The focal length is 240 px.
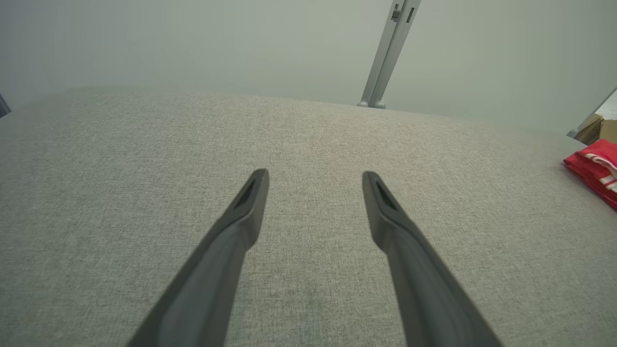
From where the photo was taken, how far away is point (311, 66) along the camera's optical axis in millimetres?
568

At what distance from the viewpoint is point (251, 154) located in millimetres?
243

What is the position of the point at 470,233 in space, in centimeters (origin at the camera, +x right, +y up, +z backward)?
(14.8, -5.9, -21.3)

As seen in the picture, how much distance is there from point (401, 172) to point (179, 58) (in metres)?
0.494

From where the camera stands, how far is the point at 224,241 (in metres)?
0.073

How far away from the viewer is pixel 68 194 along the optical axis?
17.7cm

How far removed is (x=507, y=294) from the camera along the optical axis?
0.176m

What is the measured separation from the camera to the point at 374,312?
153 millimetres

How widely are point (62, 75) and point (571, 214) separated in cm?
84.5

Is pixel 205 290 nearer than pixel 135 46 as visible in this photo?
Yes

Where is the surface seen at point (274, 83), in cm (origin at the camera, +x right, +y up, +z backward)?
(-8.0, 20.7, -57.8)

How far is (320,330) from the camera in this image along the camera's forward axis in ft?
0.463

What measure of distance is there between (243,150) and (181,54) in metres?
0.377

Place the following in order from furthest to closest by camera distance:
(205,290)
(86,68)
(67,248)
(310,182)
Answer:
(86,68) > (310,182) > (67,248) > (205,290)

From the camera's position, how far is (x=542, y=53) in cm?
63.3

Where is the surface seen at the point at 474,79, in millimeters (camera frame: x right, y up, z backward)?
(482, 257, -671)

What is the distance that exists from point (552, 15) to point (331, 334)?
91.3cm

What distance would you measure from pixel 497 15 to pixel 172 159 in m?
0.790

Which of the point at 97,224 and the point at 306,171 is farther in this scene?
the point at 306,171

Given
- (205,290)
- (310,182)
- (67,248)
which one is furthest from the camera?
(310,182)

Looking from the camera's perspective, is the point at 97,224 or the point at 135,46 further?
the point at 135,46

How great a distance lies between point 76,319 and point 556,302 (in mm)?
334

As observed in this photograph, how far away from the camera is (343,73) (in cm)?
59.8
